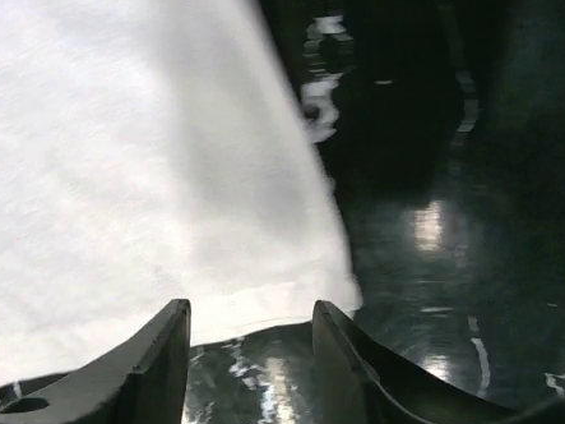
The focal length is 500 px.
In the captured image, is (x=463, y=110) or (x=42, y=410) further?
(x=463, y=110)

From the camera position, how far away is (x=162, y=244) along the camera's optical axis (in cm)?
20.4

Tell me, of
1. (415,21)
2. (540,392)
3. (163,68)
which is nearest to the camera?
(415,21)

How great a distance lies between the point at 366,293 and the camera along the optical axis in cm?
19.5

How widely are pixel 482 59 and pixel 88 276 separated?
6.98 inches

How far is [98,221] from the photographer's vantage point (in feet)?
0.677

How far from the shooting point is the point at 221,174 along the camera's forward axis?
0.610 feet

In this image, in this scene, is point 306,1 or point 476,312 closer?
point 306,1

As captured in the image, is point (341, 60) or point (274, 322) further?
point (274, 322)

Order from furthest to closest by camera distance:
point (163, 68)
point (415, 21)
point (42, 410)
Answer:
1. point (163, 68)
2. point (415, 21)
3. point (42, 410)

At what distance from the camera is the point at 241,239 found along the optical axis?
7.71 inches

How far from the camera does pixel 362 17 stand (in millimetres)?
155

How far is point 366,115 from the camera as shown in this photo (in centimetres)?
16.6

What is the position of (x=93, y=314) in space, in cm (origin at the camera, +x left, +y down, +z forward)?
(9.0, 4.9, 23.0)

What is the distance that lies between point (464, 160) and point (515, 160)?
15 millimetres

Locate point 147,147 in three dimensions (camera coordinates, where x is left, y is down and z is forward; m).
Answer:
(0.051, -0.024, 0.187)

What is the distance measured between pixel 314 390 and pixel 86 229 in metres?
0.123

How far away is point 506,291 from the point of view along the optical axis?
182mm

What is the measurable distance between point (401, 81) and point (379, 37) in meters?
0.015

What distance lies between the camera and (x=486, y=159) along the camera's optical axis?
0.164 meters

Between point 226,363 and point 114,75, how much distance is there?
132 millimetres

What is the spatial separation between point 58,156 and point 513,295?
0.181m

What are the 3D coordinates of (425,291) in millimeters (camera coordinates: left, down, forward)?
(-54, 30, 189)
